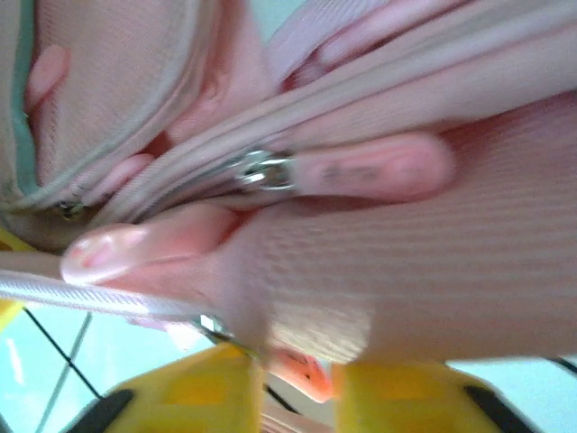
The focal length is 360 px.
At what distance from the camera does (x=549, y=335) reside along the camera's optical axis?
7.0 centimetres

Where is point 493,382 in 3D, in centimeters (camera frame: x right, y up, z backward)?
(8.6, -6.8, -14.8)

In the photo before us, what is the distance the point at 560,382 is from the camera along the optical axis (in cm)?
13.8

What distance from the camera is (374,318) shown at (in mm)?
78

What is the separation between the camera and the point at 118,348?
0.245 meters

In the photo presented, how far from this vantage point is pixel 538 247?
0.071m

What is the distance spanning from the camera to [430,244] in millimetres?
77

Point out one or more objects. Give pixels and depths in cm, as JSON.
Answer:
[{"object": "zip slider", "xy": [266, 171], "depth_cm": 10.1}]

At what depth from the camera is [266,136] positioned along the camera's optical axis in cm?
10.0

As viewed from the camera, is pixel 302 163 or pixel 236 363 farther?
pixel 302 163

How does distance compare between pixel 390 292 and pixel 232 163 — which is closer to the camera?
pixel 390 292

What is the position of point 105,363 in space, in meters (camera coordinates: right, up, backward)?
(-0.130, -0.102, -0.250)

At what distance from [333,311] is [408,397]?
0.023 m

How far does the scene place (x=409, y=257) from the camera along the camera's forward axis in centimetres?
7.7

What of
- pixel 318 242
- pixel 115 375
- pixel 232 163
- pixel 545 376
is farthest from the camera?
pixel 115 375

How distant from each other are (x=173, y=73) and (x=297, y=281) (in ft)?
0.276

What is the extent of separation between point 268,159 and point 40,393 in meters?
0.308

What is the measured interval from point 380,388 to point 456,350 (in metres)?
0.022
